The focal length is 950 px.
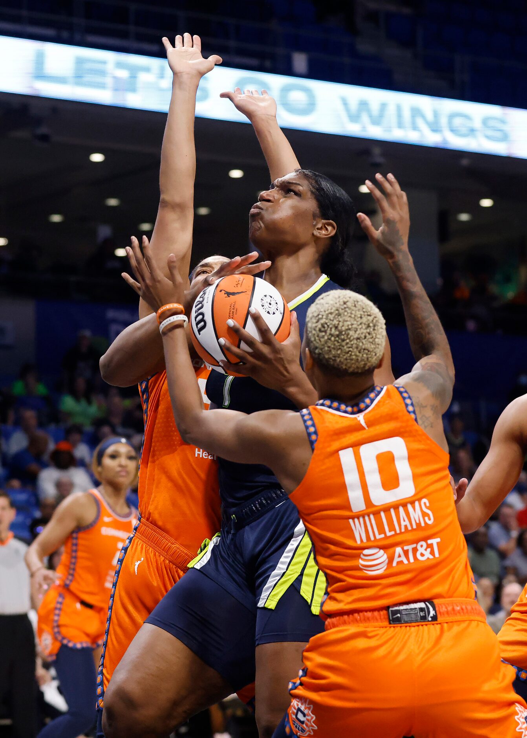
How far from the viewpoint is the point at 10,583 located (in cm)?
750

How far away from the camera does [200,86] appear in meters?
11.4

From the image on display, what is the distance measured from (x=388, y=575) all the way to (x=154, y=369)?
1312 mm

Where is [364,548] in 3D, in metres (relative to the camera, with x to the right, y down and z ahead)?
(0.26, 0.46, 2.42)

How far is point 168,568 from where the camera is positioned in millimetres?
3420

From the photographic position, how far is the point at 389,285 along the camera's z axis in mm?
17547

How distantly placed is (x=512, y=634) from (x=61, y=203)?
54.9ft

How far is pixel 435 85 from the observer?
15.1 meters

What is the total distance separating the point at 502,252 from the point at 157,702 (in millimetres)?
19642

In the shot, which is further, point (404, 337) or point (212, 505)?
point (404, 337)

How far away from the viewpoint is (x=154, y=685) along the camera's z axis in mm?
2934

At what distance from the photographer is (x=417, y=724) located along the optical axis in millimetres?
2367

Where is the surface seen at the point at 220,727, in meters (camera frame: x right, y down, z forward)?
(-0.35, 2.95, 7.81)

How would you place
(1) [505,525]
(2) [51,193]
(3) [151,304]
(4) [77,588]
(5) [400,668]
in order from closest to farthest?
(5) [400,668] → (3) [151,304] → (4) [77,588] → (1) [505,525] → (2) [51,193]

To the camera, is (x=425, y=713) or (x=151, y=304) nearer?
(x=425, y=713)

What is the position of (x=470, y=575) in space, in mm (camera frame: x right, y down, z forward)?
(562, 560, 2568)

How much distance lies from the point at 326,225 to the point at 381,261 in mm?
14216

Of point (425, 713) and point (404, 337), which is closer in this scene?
point (425, 713)

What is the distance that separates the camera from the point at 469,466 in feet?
44.3

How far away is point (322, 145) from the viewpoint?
13.6 metres

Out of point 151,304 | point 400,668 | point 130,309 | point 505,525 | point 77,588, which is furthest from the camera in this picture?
point 130,309

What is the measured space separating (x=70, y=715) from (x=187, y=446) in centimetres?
339

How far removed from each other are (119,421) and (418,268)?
22.4 ft
